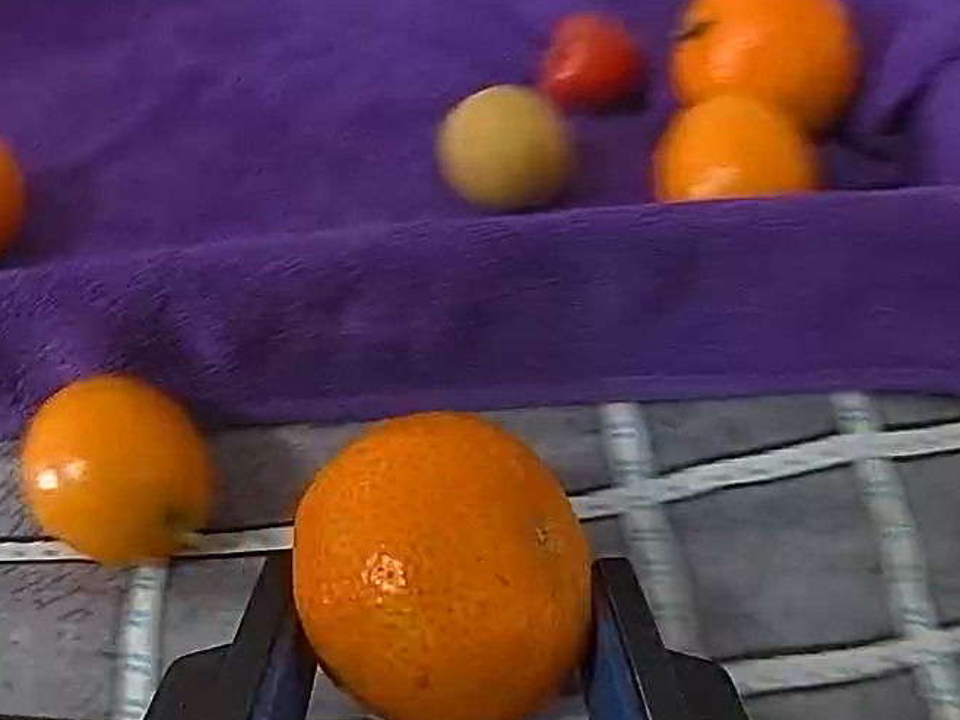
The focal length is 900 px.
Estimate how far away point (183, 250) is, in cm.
14.4
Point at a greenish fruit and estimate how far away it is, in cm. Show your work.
Pixel: (506, 148)
Opposite edges: (439, 170), (569, 127)
Apparent size = √((569 - 439)² + (170 - 127)²) = 137 px
Real size ≈ 2.9 cm
Depth = focal length × real size / apparent size = 900 × 2.9 / 137 = 19.1 cm
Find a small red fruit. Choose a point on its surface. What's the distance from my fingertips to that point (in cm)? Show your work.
Where the fingertips would meet: pixel (458, 601), depth ≈ 12.9 cm
Small red fruit: pixel (592, 60), depth ≈ 20.3 cm
Ahead = object depth - fingertip depth = 20.3 - 12.9 = 7.4 cm
Right of the fingertips ≈ 3.2 cm
Down from the fingertips ≈ -10.5 cm
Straight-line distance = √(ahead² + right² + down²) = √(7.4² + 3.2² + (-10.5)²) = 13.2 cm
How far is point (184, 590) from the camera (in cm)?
14.1
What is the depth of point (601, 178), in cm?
19.5
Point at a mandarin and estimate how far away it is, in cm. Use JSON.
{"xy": [443, 571], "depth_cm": 9.5}
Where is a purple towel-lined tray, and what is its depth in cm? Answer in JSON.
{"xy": [316, 322], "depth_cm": 14.8}
